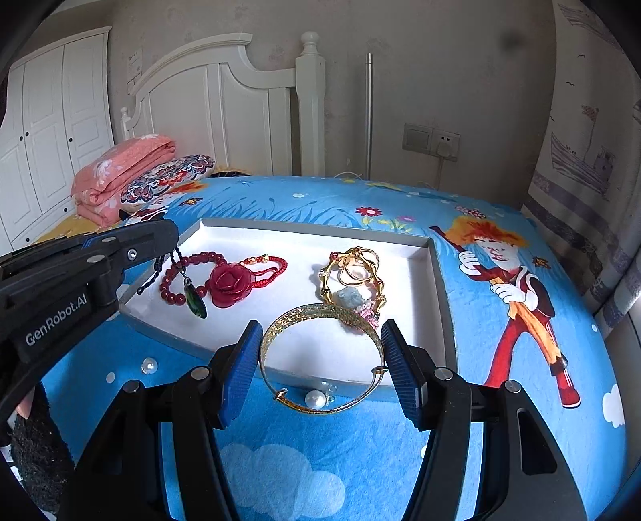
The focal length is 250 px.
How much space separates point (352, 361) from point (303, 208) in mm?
264

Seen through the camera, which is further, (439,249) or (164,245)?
(439,249)

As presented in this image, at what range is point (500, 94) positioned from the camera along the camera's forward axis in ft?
1.44

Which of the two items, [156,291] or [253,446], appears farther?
[156,291]

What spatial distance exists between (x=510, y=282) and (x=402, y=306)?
158mm

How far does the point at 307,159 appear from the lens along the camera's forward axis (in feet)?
2.54

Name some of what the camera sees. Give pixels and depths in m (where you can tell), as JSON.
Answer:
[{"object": "red cord bracelet", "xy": [273, 269]}, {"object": "red rose ornament", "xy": [229, 283], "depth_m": 0.213}, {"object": "shallow white-lined tray", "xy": [432, 290], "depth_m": 0.217}, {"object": "pearl", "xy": [315, 399], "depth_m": 0.144}, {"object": "gold bamboo-link bangle", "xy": [353, 277]}, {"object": "dark green pendant", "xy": [195, 301]}]

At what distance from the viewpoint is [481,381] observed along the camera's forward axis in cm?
15.1

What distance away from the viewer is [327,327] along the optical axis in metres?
0.20

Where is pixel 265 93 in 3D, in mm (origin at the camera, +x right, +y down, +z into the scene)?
(-201, -598, 698)

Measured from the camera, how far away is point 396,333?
100 millimetres

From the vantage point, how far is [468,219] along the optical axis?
35.3 centimetres

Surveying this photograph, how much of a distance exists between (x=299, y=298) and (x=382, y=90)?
703 millimetres

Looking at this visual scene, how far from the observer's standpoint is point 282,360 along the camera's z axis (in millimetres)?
177

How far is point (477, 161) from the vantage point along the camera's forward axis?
598 millimetres

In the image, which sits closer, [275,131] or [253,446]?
[253,446]

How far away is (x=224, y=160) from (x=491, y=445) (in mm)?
1134

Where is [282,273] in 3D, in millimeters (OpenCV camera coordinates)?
(-41, 9, 253)
